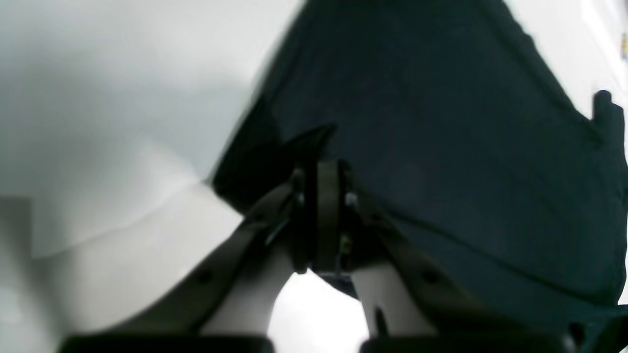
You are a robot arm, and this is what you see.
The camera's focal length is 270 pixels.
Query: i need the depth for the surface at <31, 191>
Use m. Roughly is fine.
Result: The surface at <31, 191> sits about 0.14 m away.
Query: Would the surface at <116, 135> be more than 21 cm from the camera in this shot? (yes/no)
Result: no
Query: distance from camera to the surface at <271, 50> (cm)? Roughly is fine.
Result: Approximately 20 cm.
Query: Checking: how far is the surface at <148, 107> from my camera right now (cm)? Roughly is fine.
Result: It's about 16 cm away.
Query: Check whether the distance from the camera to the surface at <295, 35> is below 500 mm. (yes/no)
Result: yes
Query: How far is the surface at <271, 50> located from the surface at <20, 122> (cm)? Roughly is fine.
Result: Around 15 cm.
